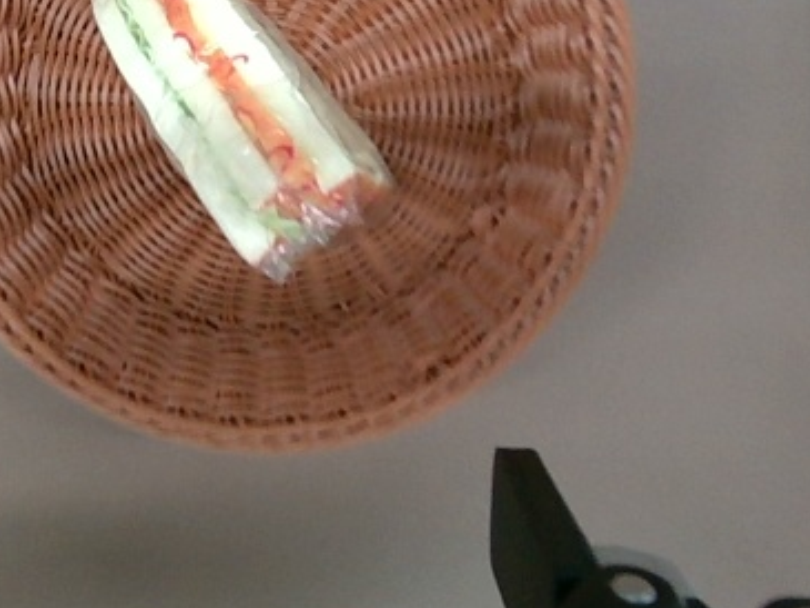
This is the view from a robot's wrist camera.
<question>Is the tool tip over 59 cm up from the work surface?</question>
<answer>No.</answer>
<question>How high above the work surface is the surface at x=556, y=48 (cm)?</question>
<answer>Roughly 3.6 cm.</answer>
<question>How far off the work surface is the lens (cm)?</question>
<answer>Roughly 39.1 cm.</answer>
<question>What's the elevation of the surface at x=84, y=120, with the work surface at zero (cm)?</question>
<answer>Roughly 1.5 cm.</answer>
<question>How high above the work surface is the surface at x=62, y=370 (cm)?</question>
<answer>Roughly 5.4 cm.</answer>
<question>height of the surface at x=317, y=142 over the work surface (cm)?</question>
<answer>Roughly 12.0 cm.</answer>
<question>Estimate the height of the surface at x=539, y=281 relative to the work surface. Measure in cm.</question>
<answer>Roughly 5.6 cm.</answer>
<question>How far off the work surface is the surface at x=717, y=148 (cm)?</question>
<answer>Roughly 0.0 cm.</answer>
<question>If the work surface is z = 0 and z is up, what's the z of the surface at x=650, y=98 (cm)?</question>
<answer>Roughly 0.0 cm.</answer>
